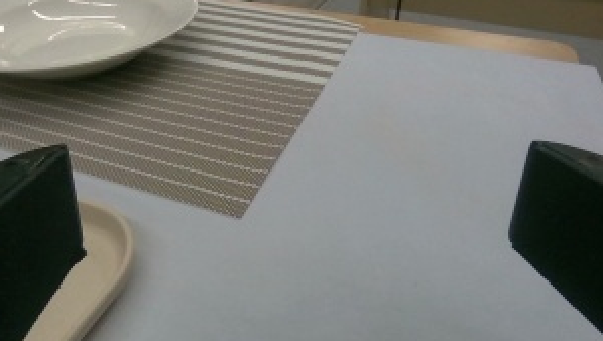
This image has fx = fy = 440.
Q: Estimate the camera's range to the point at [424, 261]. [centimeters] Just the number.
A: 20.4
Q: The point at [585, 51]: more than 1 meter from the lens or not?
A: Yes
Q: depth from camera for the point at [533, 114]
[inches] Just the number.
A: 12.2
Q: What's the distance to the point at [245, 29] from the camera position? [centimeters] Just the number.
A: 41.4
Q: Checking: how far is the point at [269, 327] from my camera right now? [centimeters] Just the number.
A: 17.4
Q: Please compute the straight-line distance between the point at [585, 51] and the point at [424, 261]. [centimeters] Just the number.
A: 240.0
